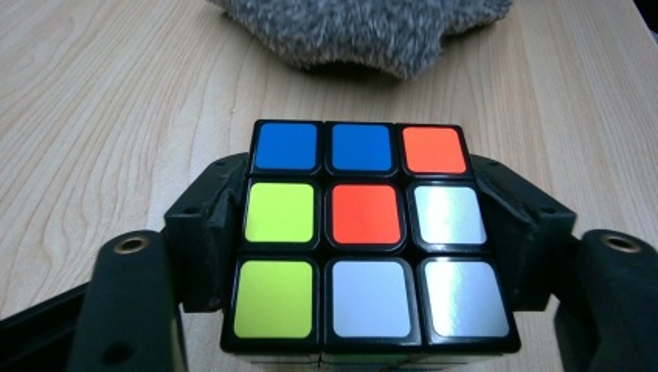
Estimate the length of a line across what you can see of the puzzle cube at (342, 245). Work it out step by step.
True span: about 5.9 cm
Endpoints: (238, 243), (492, 248)
Apparent span = sqrt((492 - 238)^2 + (248 - 243)^2) = 254 px
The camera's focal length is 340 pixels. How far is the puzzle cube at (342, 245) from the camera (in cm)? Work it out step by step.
Depth = focal length * true span / apparent span = 340 * 5.9 / 254 = 7.9 cm
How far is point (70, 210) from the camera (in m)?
0.14
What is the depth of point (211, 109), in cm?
16.8
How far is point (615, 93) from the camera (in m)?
0.18
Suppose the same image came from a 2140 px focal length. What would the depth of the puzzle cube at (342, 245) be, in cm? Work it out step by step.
Depth = focal length * true span / apparent span = 2140 * 5.9 / 254 = 49.7 cm
